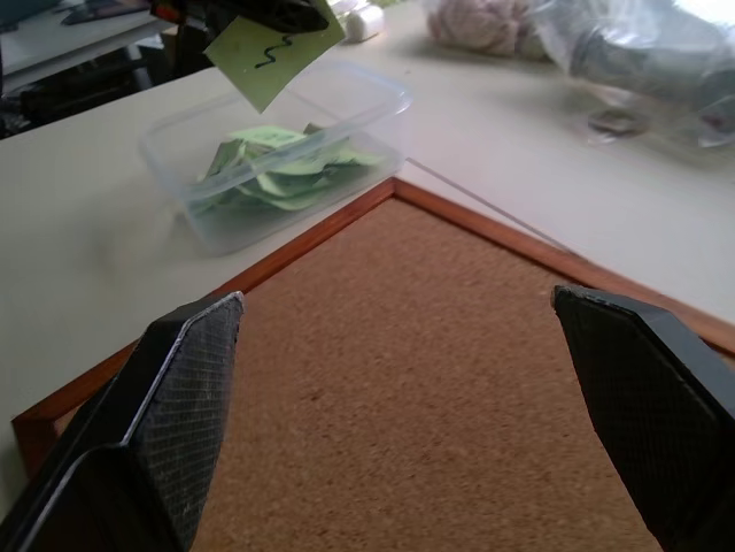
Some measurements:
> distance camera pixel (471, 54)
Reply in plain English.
The camera is separated from pixel (471, 54) by 491 mm.
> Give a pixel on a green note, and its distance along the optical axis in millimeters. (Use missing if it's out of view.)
(272, 43), 281 mm
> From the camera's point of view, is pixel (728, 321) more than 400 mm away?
no
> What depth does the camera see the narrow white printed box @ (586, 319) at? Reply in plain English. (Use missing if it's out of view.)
missing
